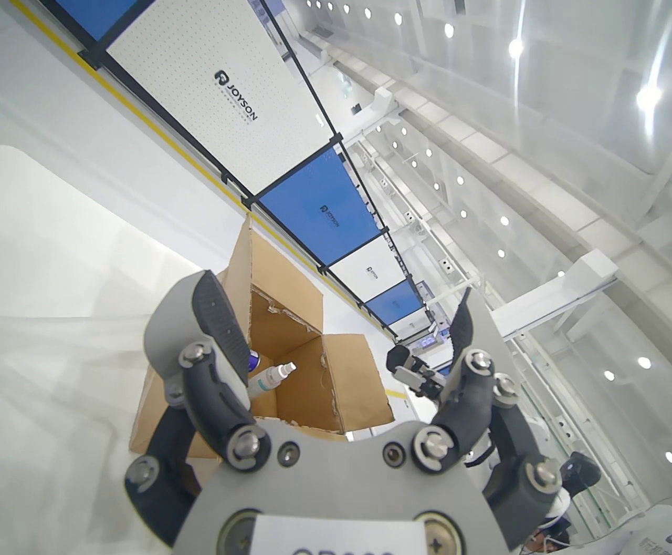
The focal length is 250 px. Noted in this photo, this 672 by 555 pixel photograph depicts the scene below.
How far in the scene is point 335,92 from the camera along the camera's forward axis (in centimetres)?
751.1

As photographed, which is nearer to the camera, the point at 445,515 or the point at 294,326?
the point at 445,515

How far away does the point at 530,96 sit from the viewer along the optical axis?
4.321 metres

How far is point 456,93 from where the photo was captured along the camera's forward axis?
572.0 centimetres

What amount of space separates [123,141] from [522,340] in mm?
8393

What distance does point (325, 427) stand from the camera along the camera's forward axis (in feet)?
1.639

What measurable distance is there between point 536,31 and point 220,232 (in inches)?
222.18

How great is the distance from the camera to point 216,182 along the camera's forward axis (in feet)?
7.411

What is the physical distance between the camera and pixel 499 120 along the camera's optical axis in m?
5.198

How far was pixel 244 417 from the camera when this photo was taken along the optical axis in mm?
71

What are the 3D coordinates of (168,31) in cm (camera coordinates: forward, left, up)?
(151.5, 116.1, 164.3)

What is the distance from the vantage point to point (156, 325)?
0.078 meters

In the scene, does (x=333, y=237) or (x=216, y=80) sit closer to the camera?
(x=216, y=80)

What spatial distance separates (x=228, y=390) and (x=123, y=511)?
14.82 inches

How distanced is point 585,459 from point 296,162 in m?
3.192

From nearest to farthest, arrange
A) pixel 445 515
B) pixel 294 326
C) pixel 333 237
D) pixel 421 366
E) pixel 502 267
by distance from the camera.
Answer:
pixel 445 515
pixel 421 366
pixel 294 326
pixel 333 237
pixel 502 267

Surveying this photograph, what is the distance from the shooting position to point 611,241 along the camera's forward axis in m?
4.080

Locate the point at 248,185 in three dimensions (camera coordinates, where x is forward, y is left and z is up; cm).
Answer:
(247.2, 92.8, 92.1)

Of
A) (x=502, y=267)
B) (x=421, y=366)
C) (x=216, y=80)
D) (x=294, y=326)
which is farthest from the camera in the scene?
(x=502, y=267)

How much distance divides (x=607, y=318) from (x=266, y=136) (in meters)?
6.944

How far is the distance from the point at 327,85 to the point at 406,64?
2.423 m

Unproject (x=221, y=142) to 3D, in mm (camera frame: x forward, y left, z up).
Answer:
(2113, 1037, 1174)

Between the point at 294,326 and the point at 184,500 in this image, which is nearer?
the point at 184,500
